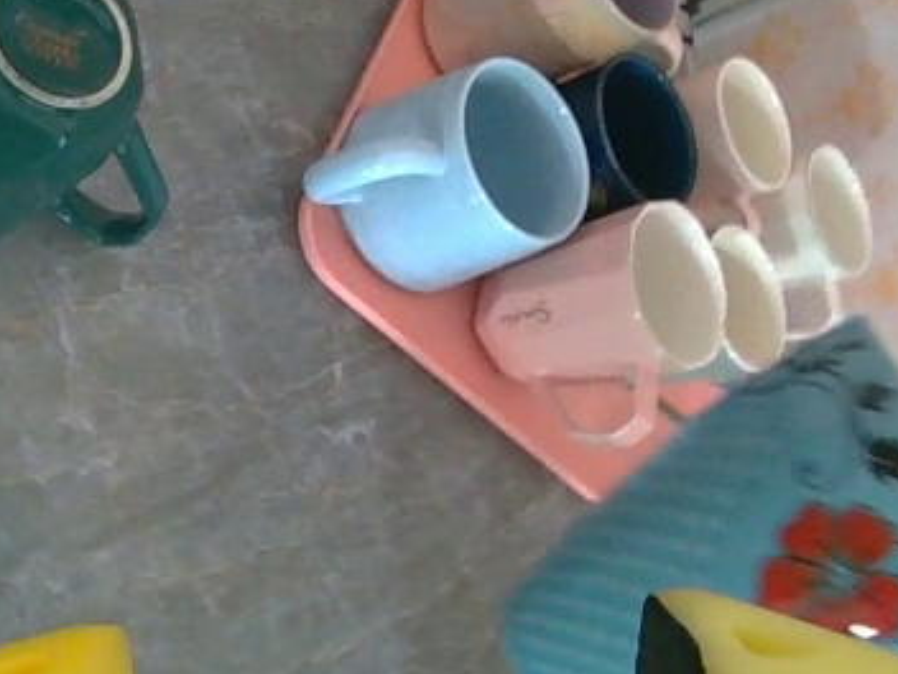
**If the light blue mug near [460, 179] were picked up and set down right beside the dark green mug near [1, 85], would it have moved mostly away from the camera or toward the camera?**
toward the camera

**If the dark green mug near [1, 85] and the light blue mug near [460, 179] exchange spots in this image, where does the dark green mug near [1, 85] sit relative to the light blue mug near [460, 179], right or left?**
right

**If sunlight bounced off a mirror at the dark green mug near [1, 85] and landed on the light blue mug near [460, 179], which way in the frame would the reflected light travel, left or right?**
right

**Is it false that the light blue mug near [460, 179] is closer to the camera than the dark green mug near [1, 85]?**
yes

